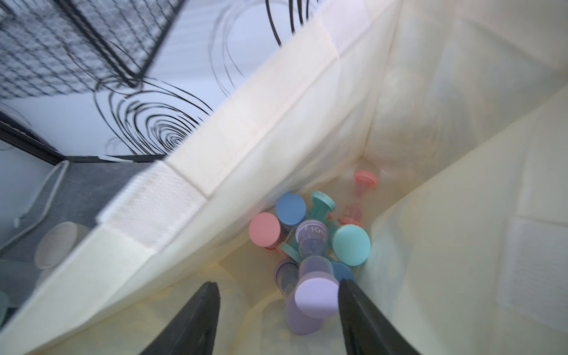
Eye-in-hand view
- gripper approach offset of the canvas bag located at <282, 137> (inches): 3.1
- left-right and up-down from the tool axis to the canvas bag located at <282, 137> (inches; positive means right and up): [0.1, 1.8]
